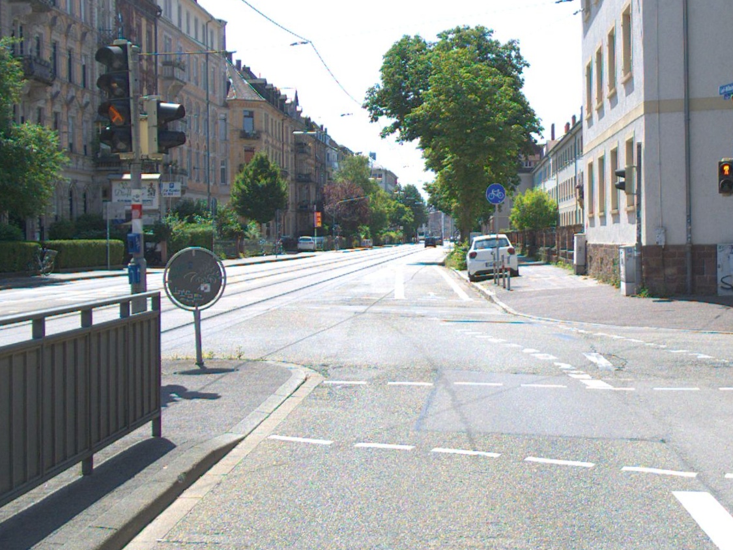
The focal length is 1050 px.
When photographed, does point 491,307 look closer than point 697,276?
No

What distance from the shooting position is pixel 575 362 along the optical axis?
41.9 feet

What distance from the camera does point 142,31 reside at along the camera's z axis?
73859 mm

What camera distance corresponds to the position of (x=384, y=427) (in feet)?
28.4

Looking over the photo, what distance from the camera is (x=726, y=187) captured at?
1776 centimetres

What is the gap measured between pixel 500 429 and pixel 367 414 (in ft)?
4.56

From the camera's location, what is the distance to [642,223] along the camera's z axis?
22.9m

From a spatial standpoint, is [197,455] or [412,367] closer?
[197,455]

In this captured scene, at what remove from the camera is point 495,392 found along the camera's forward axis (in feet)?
33.9

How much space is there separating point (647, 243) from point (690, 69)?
3752mm

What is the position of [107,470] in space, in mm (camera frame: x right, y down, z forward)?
(-1544, 1114, 6550)

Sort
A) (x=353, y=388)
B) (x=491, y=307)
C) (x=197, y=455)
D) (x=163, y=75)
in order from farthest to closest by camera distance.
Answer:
(x=163, y=75) > (x=491, y=307) > (x=353, y=388) > (x=197, y=455)

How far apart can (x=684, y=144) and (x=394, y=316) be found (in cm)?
753

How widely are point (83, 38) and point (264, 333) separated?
5026cm

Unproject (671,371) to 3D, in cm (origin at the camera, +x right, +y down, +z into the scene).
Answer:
(358, 109, 1213)

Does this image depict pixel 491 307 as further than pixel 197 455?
Yes

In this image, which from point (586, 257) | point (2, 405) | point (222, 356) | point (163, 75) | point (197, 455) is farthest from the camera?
point (163, 75)

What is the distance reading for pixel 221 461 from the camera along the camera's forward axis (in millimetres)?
7349

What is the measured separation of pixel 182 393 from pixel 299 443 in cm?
273

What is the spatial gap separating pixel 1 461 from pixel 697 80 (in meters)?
19.8

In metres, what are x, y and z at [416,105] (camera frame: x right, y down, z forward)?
(2.88, -9.38, 60.72)

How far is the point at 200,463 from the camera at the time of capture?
6.96 meters

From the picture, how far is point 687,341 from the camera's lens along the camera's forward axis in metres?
15.1
